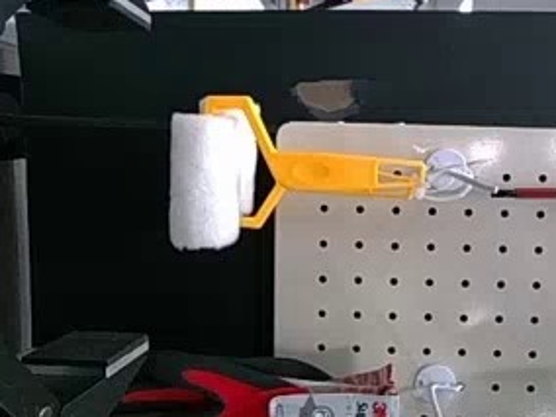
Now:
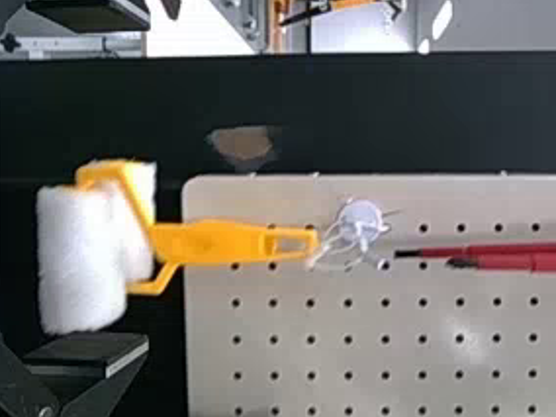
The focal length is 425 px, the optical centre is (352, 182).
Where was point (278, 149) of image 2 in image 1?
[361, 102]
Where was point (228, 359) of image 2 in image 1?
[313, 297]
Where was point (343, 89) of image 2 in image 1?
[426, 45]
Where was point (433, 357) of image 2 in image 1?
[511, 302]
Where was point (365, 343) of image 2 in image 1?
[445, 286]
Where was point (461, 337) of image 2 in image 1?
[537, 284]
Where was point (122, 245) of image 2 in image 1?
[239, 173]
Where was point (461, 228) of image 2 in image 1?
[542, 178]
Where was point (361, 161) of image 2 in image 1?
[441, 115]
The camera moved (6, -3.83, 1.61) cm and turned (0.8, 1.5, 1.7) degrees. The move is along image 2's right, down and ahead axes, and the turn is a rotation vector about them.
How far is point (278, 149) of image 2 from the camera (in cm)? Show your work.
In image 1: (361, 102)
Lens distortion: small
With the camera's turn undone = (361, 102) rotated by (-0.8, -1.5, -1.7) degrees = (348, 108)
Parallax in x = 348 - 278 = 70 px
Pixels from centre = 348 - 352 = -4 px
Depth = (focal length * move right - pixels from centre * move ahead) / parallax = (425 * 6 - (-4) * 1.61) / 70 = (2550 - (-6.44)) / 70 = 2556.44 / 70 = 36.5 cm
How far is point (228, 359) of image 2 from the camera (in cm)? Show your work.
In image 1: (313, 297)
Lens distortion: small
With the camera's turn undone = (313, 297) rotated by (-0.8, -1.5, -1.7) degrees = (305, 305)
Parallax in x = 305 - 228 = 77 px
Pixels from centre = 305 - 352 = -47 px
Depth = (focal length * move right - pixels from centre * move ahead) / parallax = (425 * 6 - (-47) * 1.61) / 77 = (2550 - (-75.67)) / 77 = 2625.67 / 77 = 34.1 cm
